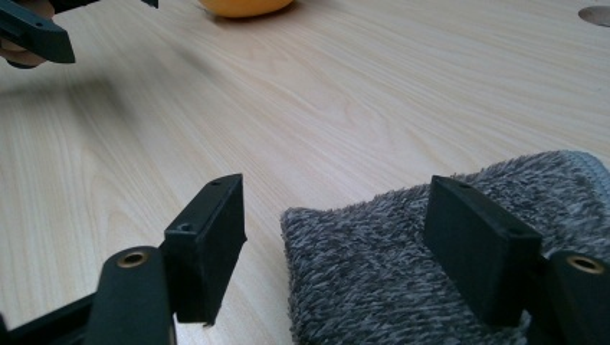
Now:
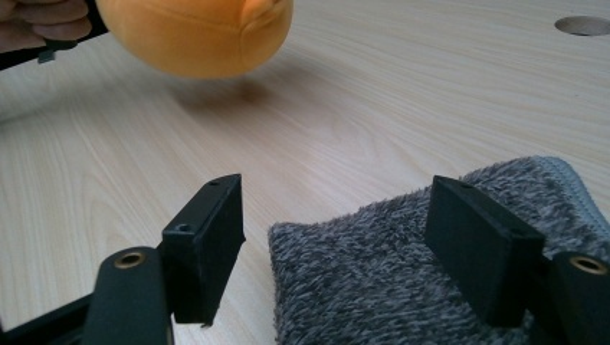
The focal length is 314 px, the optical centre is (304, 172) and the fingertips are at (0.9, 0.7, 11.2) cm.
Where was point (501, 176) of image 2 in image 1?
[528, 169]
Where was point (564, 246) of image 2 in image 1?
[592, 246]
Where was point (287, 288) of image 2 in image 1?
[302, 276]
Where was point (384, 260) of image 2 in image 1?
[403, 252]
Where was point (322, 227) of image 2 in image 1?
[338, 215]
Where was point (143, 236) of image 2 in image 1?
[146, 214]
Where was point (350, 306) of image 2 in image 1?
[368, 298]
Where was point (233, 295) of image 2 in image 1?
[241, 279]
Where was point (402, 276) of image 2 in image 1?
[422, 269]
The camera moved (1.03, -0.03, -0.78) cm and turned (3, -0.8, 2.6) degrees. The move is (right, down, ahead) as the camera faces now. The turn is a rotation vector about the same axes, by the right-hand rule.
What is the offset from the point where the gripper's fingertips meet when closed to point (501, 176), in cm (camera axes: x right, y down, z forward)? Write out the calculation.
Same point in image 1: (528, 169)
Lens distortion: small
Without the rotation = (528, 169) rotated by (-3, 0.8, -2.6) degrees = (535, 175)
Shift in x = 535 - 501 = 34 px
Pixels from centre = 535 - 304 = 231 px
Depth = (focal length * move right - pixels from centre * move ahead) / shift = (314 * 1.03 - 231 * (-0.78)) / 34 = (323.42 - (-180.18)) / 34 = 503.6 / 34 = 14.8 cm
Right of the camera = (x - centre x) * depth / focal length = (501 - 304) * 14.8 / 314 = 9.3 cm
Down from the camera = (y - centre y) * depth / focal length = (176 - 172) * 14.8 / 314 = 0.2 cm
Offset = (right, down, depth) - fingertips = (9.3, 0.2, 14.8) - (0.9, 0.7, 11.2) = (8.4, -0.5, 3.6) cm
Between the fingers? no
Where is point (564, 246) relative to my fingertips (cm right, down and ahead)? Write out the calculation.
Same point in image 1: (592, 246)
Lens distortion: small
Without the rotation = (592, 246) rotated by (-3, 0.8, -2.6) degrees = (608, 251)
Shift in x = 608 - 564 = 44 px
Pixels from centre = 608 - 304 = 304 px
Depth = (focal length * move right - pixels from centre * move ahead) / shift = (314 * 1.03 - 304 * (-0.78)) / 44 = (323.42 - (-237.12)) / 44 = 560.54 / 44 = 12.7 cm
Right of the camera = (x - centre x) * depth / focal length = (564 - 304) * 12.7 / 314 = 10.5 cm
Down from the camera = (y - centre y) * depth / focal length = (246 - 172) * 12.7 / 314 = 3.0 cm
Offset = (right, down, depth) - fingertips = (10.5, 3.0, 12.7) - (0.9, 0.7, 11.2) = (9.6, 2.3, 1.5) cm
Between the fingers? no
